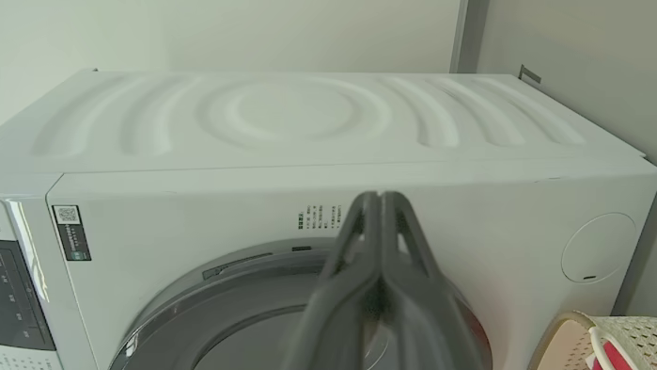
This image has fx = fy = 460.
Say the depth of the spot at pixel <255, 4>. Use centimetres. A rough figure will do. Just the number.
97
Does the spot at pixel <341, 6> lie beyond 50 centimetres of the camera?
yes
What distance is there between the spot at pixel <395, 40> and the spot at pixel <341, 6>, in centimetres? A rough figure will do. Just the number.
14
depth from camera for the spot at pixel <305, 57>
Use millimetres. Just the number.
1022
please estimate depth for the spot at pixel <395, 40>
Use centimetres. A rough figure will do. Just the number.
103
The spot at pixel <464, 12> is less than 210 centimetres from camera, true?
yes
